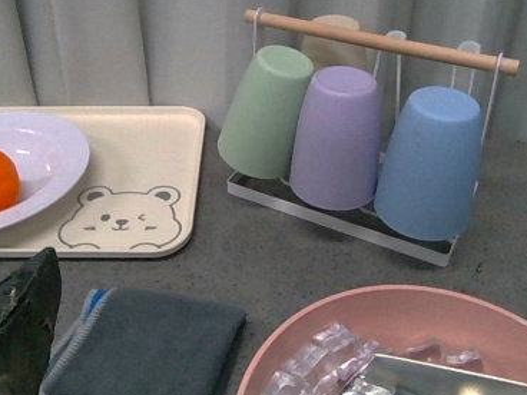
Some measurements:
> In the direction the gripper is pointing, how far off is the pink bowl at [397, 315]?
Looks like 16.8 cm.
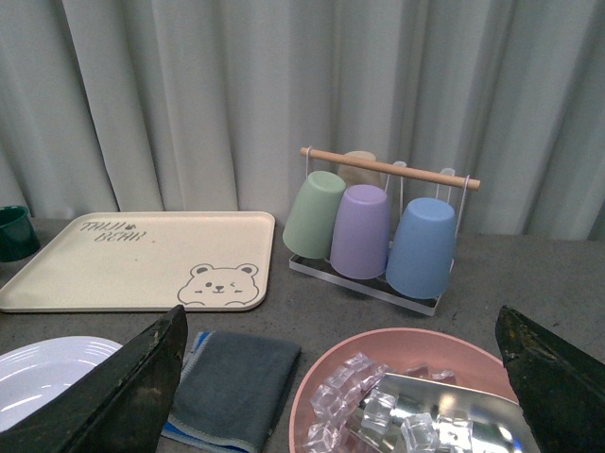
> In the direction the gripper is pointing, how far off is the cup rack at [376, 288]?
Looks like 33.6 cm.
